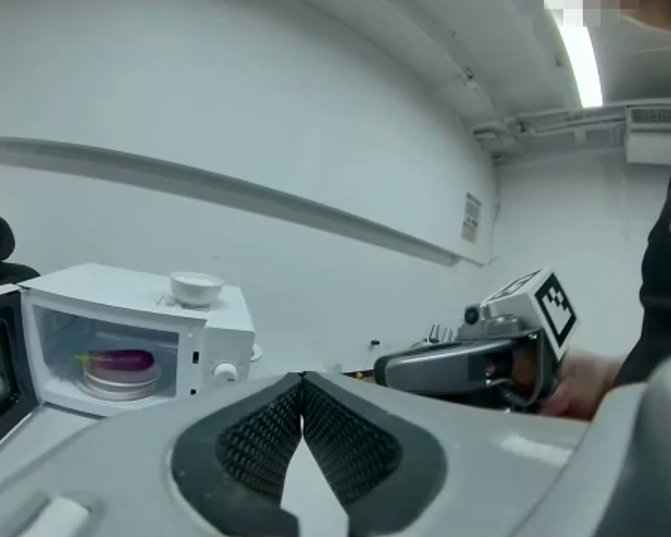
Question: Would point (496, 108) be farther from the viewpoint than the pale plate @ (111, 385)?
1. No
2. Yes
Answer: 2. Yes

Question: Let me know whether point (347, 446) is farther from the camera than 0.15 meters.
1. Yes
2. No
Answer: 2. No

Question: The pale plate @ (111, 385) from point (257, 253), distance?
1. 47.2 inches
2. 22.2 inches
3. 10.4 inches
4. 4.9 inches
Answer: 1. 47.2 inches

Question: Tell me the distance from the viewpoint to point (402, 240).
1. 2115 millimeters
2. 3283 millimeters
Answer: 1. 2115 millimeters

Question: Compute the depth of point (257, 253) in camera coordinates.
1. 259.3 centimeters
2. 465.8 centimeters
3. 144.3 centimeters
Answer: 3. 144.3 centimeters

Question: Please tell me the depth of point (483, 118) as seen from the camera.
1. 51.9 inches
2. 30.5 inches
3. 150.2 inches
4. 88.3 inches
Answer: 4. 88.3 inches

